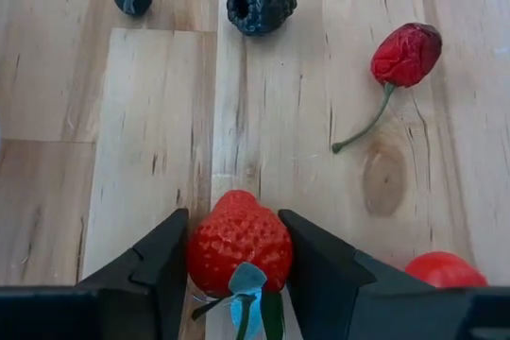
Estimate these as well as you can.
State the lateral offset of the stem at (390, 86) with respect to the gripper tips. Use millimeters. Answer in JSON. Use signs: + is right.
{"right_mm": 60}
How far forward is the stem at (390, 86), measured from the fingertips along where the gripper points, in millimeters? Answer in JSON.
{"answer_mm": 27}
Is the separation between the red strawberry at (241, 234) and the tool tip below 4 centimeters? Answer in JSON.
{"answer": true}
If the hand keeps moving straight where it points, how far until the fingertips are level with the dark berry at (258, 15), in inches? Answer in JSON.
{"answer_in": 1.1}
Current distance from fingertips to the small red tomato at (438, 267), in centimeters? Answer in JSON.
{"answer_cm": 6.4}
